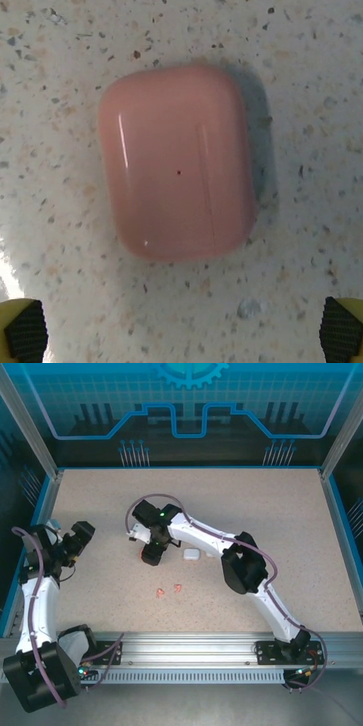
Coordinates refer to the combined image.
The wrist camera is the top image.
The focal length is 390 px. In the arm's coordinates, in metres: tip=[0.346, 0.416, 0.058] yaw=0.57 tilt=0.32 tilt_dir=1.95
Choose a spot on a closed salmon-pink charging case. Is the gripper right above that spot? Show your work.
Closed salmon-pink charging case: at (177, 163)
Going straight down, the gripper lands at: (176, 270)
Error right in the image: about 0.000 m
Error up in the image: about 0.034 m
Image right, in the arm's axes = (cos(yaw), sin(yaw)) = (cos(0.57), sin(0.57)) = (0.842, 0.540)
Image up, in the arm's axes = (-sin(yaw), cos(yaw)) = (-0.540, 0.842)
Move = error right * image right + error up * image up = 0.000 * (0.842, 0.540) + 0.034 * (-0.540, 0.842) = (-0.018, 0.029) m
Goal = tip + move = (0.346, 0.416) + (-0.018, 0.029) = (0.328, 0.445) m
Length of the move = sqrt((-0.018)^2 + 0.029^2) = 0.034 m
Lined up (within 0.02 m)? 0.034 >= 0.02, so no
